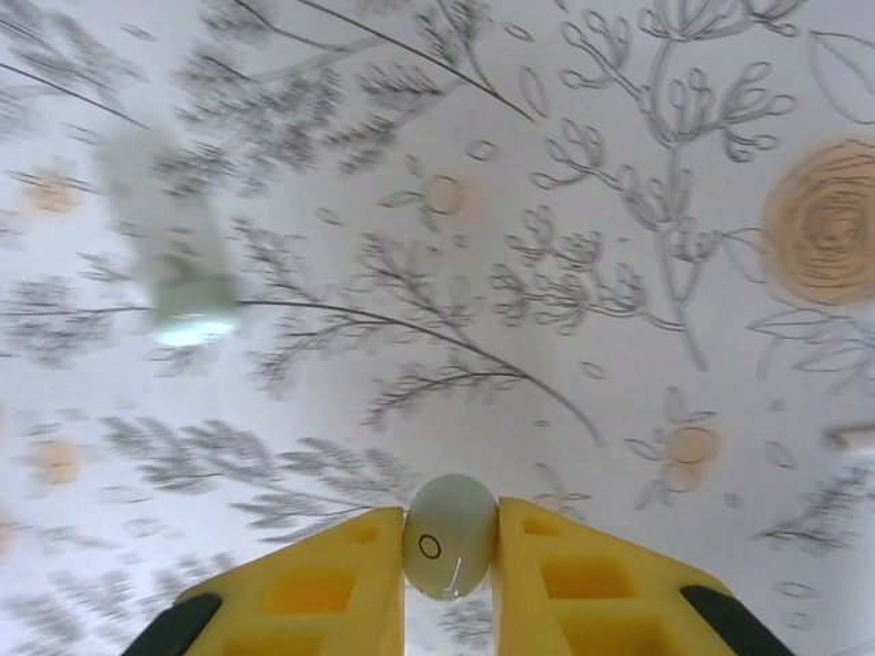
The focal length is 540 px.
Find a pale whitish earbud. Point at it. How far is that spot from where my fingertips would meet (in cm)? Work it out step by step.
Where the fingertips would meet: at (448, 530), depth ≈ 9.3 cm
Pale whitish earbud: at (450, 535), depth ≈ 8.1 cm
Ahead = object depth - fingertip depth = 8.1 - 9.3 = -1.2 cm
Right of the fingertips ≈ 0.0 cm
Down from the fingertips ≈ -0.4 cm
Straight-line distance = sqrt(ahead^2 + right^2 + down^2) = sqrt((-1.2)^2 + 0.0^2 + (-0.4)^2) = 1.3 cm
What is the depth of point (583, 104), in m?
0.122
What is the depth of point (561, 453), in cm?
14.5
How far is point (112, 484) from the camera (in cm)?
15.1
